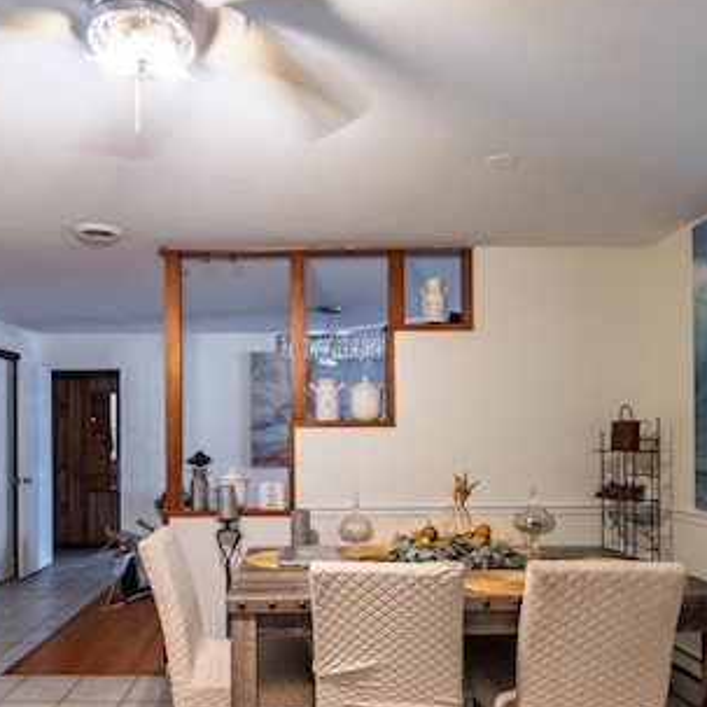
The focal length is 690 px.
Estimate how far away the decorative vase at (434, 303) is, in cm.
393.0
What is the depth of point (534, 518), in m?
2.754
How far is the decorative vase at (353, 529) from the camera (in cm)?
303.9
